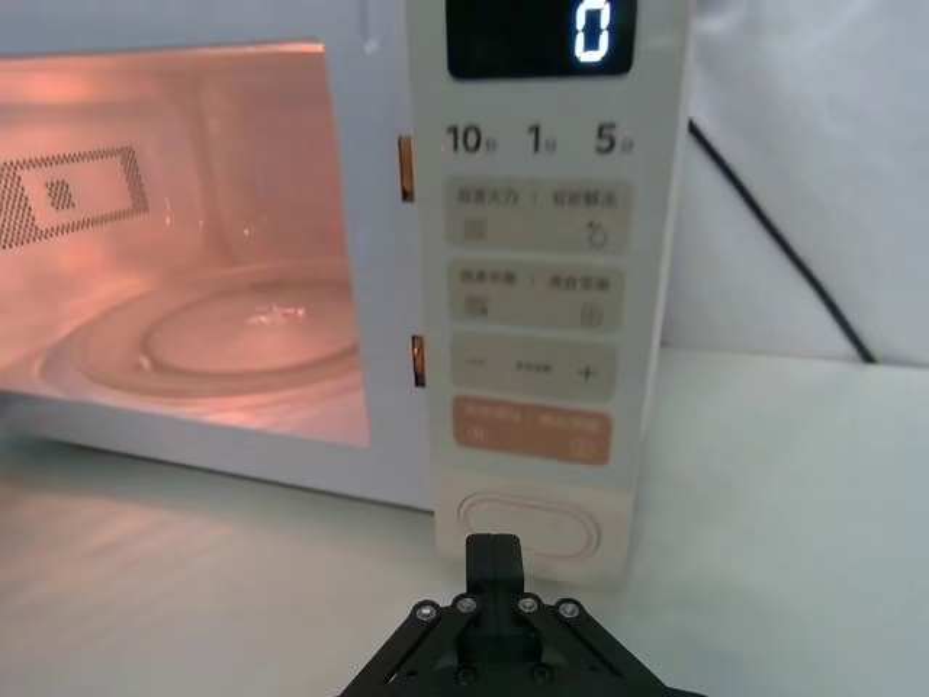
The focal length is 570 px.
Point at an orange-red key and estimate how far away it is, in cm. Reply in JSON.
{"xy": [531, 430], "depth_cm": 21.5}
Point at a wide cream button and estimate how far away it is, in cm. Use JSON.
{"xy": [531, 526], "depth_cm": 23.5}
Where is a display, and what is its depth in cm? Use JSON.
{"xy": [540, 34], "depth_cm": 15.9}
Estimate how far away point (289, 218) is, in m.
0.557
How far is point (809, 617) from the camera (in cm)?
24.1
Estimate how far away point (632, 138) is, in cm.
16.4
